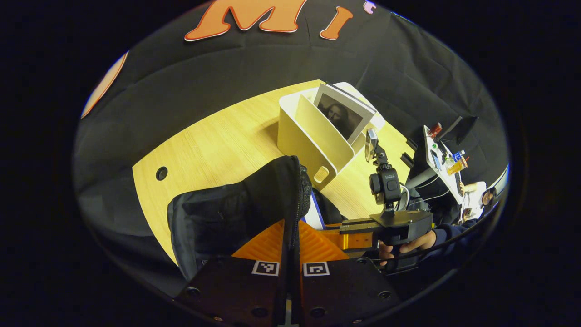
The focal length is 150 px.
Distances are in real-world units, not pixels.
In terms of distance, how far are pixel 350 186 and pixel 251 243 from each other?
1.558 ft

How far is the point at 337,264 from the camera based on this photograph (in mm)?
60

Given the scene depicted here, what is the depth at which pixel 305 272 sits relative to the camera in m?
0.057

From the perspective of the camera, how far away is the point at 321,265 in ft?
0.204

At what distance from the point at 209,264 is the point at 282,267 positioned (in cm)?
4.2

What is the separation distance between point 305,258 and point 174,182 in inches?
23.87

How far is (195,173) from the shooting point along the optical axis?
0.483 meters

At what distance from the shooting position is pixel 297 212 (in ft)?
0.405

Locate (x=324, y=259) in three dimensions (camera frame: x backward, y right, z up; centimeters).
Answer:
(-7.3, 2.2, -6.7)

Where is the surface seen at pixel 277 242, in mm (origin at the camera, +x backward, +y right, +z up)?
(-94, -9, -64)

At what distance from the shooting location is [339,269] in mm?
56

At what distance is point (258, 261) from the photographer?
0.065m

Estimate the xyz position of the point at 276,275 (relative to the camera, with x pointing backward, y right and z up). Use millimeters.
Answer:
(-54, -7, -63)

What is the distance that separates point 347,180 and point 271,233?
455mm

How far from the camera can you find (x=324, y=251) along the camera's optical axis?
0.082 meters

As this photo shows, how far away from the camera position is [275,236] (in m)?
0.103
